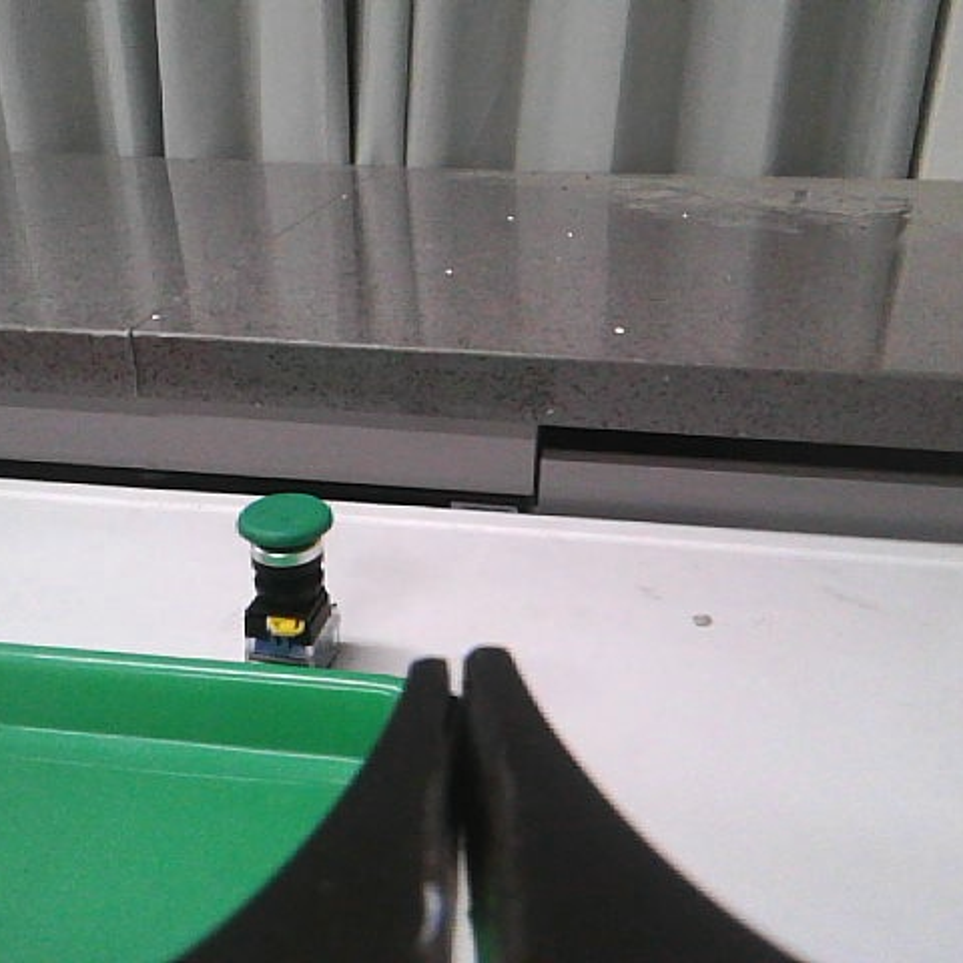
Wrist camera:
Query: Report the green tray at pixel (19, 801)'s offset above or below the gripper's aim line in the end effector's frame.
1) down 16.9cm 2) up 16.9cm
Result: 1
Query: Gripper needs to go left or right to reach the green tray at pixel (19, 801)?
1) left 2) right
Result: 1
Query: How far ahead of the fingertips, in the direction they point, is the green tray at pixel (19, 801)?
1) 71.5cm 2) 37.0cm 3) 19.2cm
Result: 3
